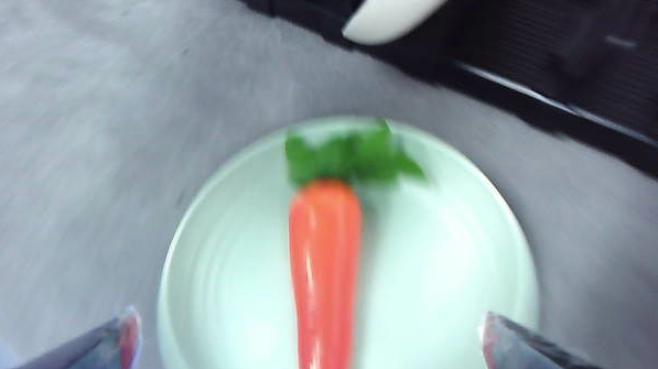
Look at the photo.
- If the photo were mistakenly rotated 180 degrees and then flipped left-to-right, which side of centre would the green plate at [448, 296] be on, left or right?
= right
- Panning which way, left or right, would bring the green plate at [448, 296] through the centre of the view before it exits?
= right
